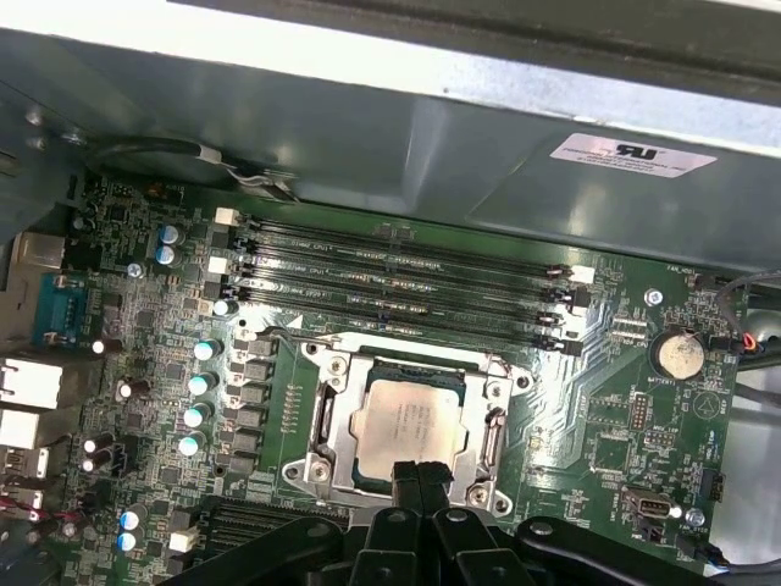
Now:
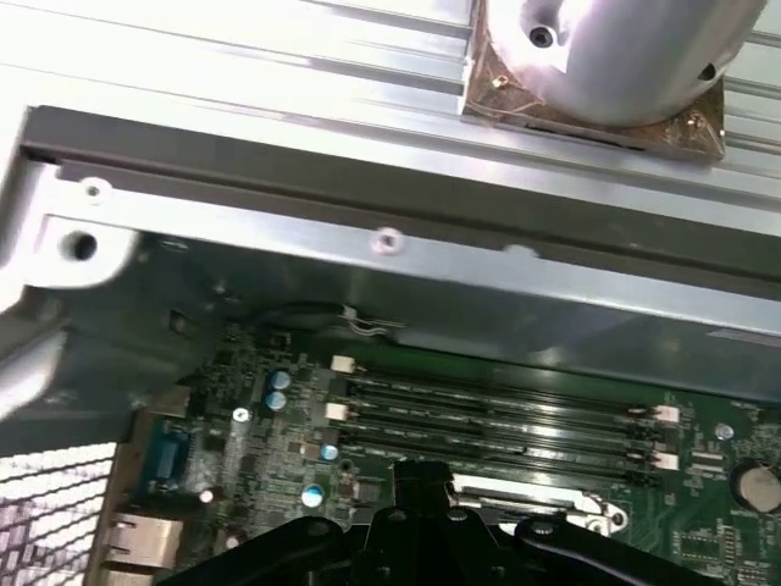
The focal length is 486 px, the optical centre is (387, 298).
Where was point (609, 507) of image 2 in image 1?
[514, 370]
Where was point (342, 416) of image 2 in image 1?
[224, 270]
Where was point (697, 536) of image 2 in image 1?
[606, 401]
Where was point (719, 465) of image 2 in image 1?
[642, 332]
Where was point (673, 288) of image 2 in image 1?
[353, 42]
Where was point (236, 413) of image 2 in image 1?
[130, 269]
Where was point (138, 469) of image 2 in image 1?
[28, 320]
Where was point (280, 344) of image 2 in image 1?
[172, 199]
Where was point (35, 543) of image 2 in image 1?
out of view
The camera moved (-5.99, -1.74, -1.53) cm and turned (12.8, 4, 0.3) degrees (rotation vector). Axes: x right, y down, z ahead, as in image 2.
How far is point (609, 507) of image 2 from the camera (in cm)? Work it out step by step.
Same point in image 1: (514, 370)
Lens distortion: small
With the camera's turn undone = (514, 370) rotated by (-12.8, -4, -0.3) degrees = (485, 484)
Disparity in x = 485 − 609 = -124 px
Pixels from centre = 485 − 387 = 98 px
Depth = (focal length × move right − pixels from centre × move ahead) ÷ disparity = (486 × (-5.99) − 98 × (-1.53)) ÷ (-124) = (-2911.14 − (-149.94)) ÷ (-124) = -2761.2 ÷ (-124) = 22.3 cm
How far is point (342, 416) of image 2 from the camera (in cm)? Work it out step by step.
Same point in image 1: (224, 270)
Lens distortion: small
With the camera's turn undone = (224, 270) rotated by (-12.8, -4, -0.3) degrees = (183, 381)
Disparity in x = 183 − 342 = -159 px
Pixels from centre = 183 − 387 = -204 px
Depth = (focal length × move right − pixels from centre × move ahead) ÷ disparity = (486 × (-5.99) − (-204) × (-1.53)) ÷ (-159) = (-2911.14 − 312.12) ÷ (-159) = -3223.26 ÷ (-159) = 20.3 cm
